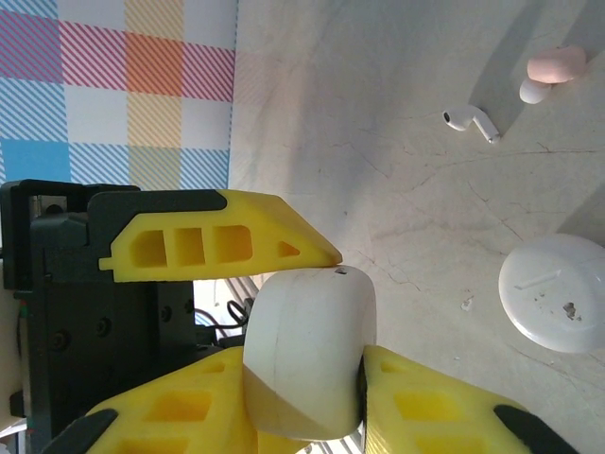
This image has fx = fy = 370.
Which sits closer to the camera, the round white case seen at (x=558, y=294) or the white pebble-shaped charging case seen at (x=307, y=355), in this frame? Format: JSON
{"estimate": "white pebble-shaped charging case"}
Which is nearer to the camera, would you say: the spot at (x=582, y=357) or the spot at (x=485, y=358)? Format: JSON
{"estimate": "spot at (x=582, y=357)"}
Could you estimate how far the spot at (x=233, y=215) is from the camera? Use centimetres. Format: JSON
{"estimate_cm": 10.2}
